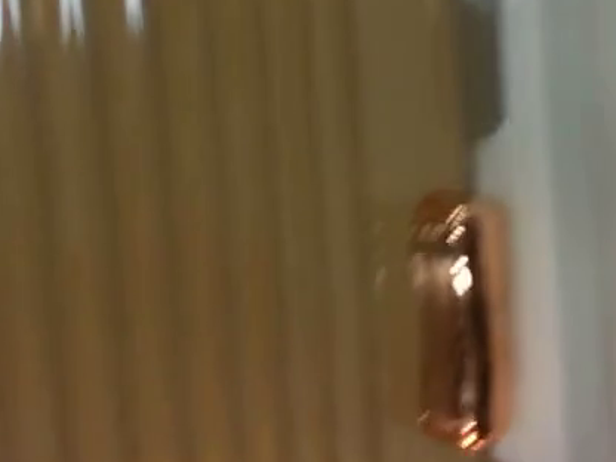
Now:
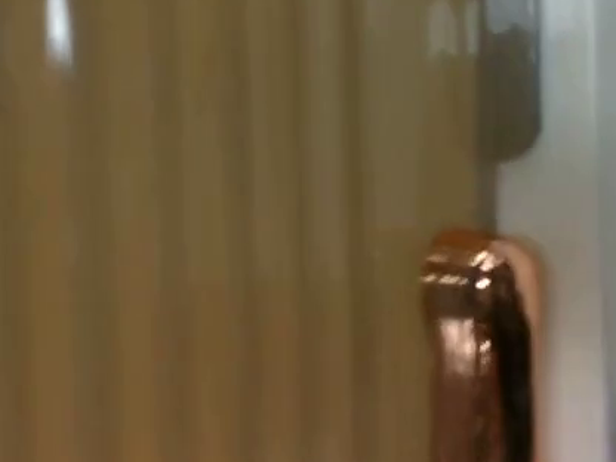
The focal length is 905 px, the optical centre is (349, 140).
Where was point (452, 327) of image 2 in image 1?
[434, 268]
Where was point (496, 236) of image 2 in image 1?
[468, 197]
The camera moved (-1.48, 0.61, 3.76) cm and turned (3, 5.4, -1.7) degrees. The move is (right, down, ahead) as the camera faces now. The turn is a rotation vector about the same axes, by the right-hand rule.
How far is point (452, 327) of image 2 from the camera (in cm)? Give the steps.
Match in image 1: (434, 268)
Lens distortion: small
Without the rotation = (434, 268) rotated by (-3, -5.4, 1.7) degrees = (344, 317)
Shift in x = 344 - 452 = -108 px
Pixels from centre = 344 - 349 = -5 px
Depth = (focal length * move right - pixels from centre * move ahead) / shift = (905 * (-1.48) - (-5) * 3.76) / (-108) = (-1339.4 - (-18.8)) / (-108) = -1320.6 / (-108) = 12.2 cm
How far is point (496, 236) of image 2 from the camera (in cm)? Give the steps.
Match in image 1: (468, 197)
Lens distortion: small
Without the rotation = (468, 197) rotated by (-3, -5.4, 1.7) degrees = (380, 246)
Shift in x = 380 - 496 = -116 px
Pixels from centre = 380 - 349 = 31 px
Depth = (focal length * move right - pixels from centre * move ahead) / shift = (905 * (-1.48) - 31 * 3.76) / (-116) = (-1339.4 - 116.56) / (-116) = -1455.96 / (-116) = 12.6 cm
